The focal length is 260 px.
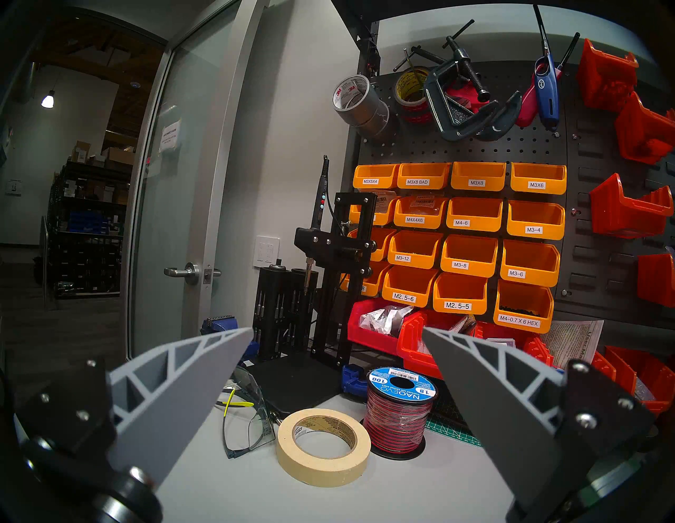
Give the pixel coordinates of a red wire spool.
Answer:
(400, 412)

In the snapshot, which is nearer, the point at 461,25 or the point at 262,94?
the point at 461,25

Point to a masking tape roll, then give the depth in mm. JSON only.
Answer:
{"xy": [323, 445], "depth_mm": 308}

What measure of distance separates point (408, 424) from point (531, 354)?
8.33 inches

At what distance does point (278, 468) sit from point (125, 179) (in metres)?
4.413

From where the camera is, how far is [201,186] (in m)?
0.923

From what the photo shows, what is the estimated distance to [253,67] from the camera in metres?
1.030

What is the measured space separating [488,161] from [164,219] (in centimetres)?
136.6

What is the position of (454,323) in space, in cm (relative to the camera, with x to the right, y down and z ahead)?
(21.1, 11.0, 44.9)

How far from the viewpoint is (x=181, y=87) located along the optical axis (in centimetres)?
121.1

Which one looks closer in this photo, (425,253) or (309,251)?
(309,251)

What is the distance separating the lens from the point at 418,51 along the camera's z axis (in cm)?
45.6

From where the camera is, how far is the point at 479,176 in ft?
1.418

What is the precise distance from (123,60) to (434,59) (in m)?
5.145

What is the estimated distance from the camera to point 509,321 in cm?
39.7

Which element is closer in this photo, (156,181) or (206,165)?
(206,165)

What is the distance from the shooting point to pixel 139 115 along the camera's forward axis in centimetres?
375.6

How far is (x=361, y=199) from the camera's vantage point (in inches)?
19.21

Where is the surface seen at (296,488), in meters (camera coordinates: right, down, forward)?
(-0.043, 0.237, 0.235)
